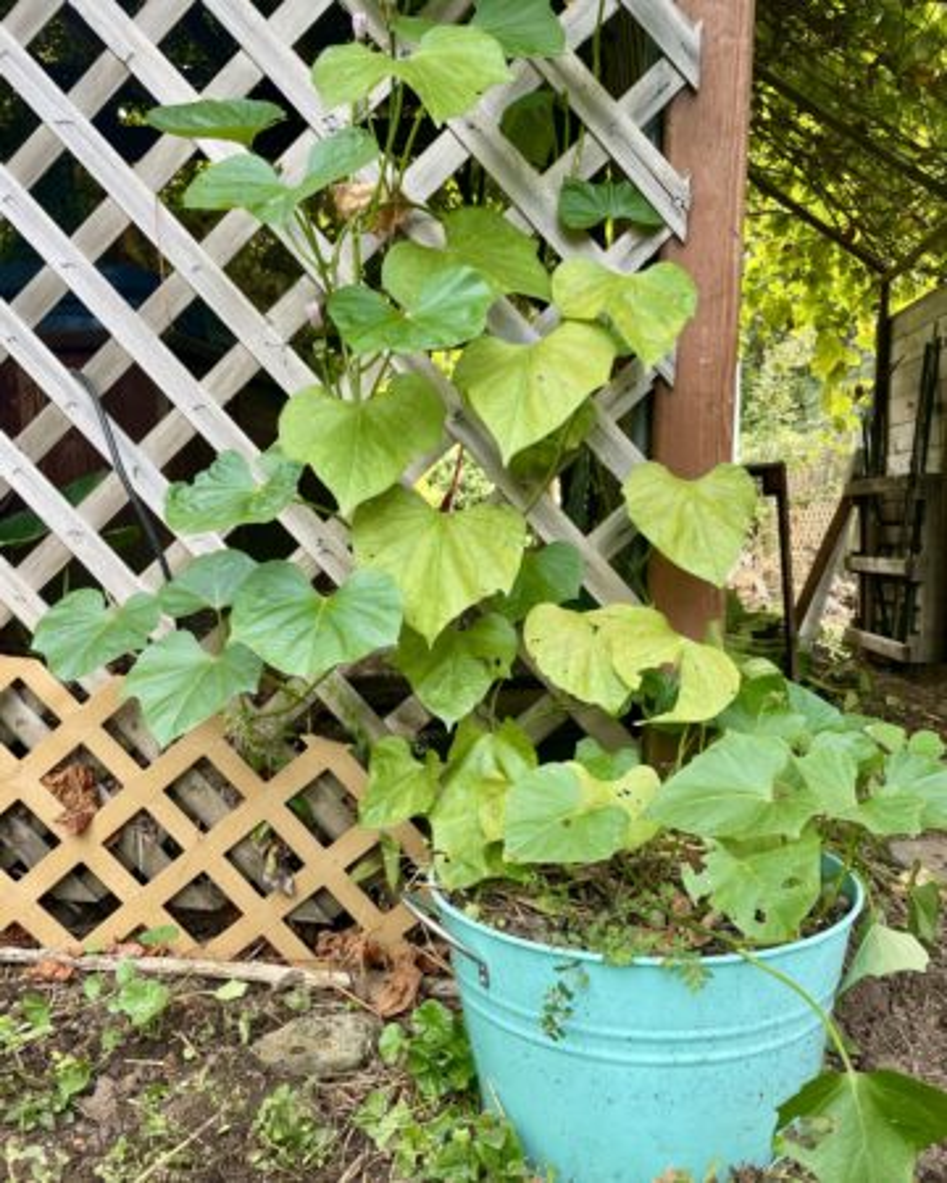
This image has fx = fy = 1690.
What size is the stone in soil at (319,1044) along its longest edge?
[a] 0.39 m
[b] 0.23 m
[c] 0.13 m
c
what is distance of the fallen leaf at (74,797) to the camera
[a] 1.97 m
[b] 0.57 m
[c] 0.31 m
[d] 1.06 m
a
